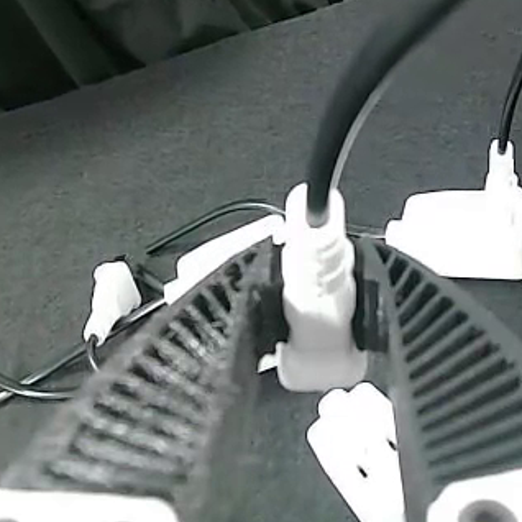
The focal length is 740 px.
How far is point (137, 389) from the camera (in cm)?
9.6
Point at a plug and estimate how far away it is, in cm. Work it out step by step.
Position in the image: (320, 329)
Edges: (283, 288), (355, 288)
Size in pixels = 355 − 283 = 72 px
Actual size ≈ 1.2 cm
Distance from the camera = focal length × actual size / size in pixels = 740 × 1.2 / 72 = 12.3 cm
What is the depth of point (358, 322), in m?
0.13
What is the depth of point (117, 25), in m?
0.45
